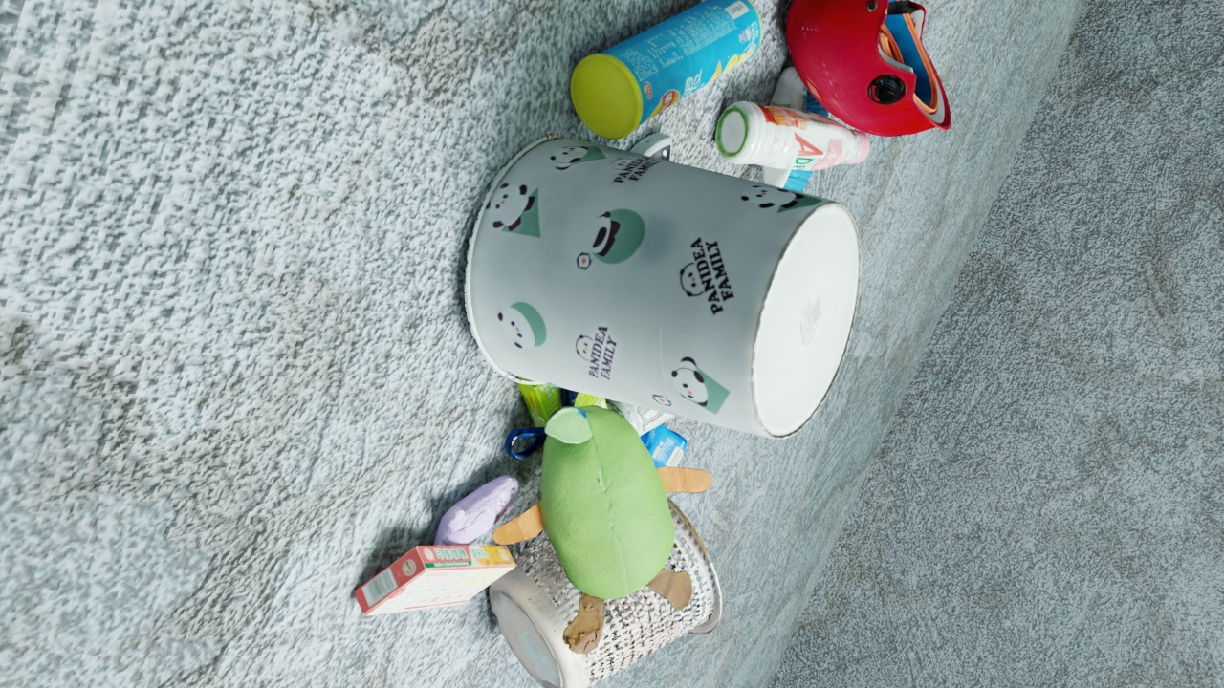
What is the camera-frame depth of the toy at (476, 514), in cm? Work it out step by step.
Opposite edges: (434, 543), (519, 482)
True span parallel to the image plane ≈ 10.1 cm
Span in the image = √((519 - 434)² + (543 - 482)²) = 105 px
Focal length ≈ 880 px
Distance = focal length × true span / span in the image = 880 × 10.1 / 105 = 84.6 cm
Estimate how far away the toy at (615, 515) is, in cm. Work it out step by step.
Opposite edges: (601, 407), (574, 652)
True span parallel to the image plane ≈ 24.4 cm
Span in the image = √((601 - 574)² + (652 - 407)²) = 246 px
Distance = focal length × true span / span in the image = 880 × 24.4 / 246 = 87.3 cm
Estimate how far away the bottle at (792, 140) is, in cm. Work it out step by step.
Opposite edges: (716, 129), (869, 151)
True span parallel to the image plane ≈ 17.8 cm
Span in the image = √((869 - 716)² + (151 - 129)²) = 155 px
Distance = focal length × true span / span in the image = 880 × 17.8 / 155 = 101.1 cm
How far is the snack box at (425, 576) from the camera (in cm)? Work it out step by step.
Opposite edges: (358, 587), (514, 568)
True span parallel to the image plane ≈ 14.8 cm
Span in the image = √((514 - 358)² + (587 - 568)²) = 157 px
Distance = focal length × true span / span in the image = 880 × 14.8 / 157 = 83.0 cm
